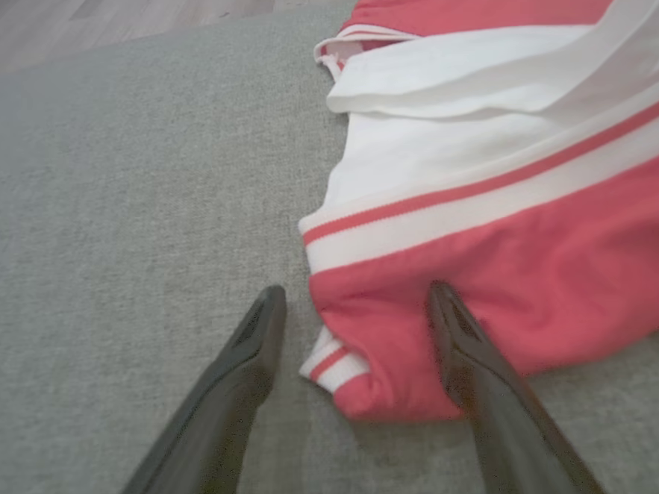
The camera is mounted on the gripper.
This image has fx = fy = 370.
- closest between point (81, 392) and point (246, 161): Point (81, 392)
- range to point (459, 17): 18.0 cm
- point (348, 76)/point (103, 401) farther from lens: Point (348, 76)
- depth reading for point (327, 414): 8.7 cm
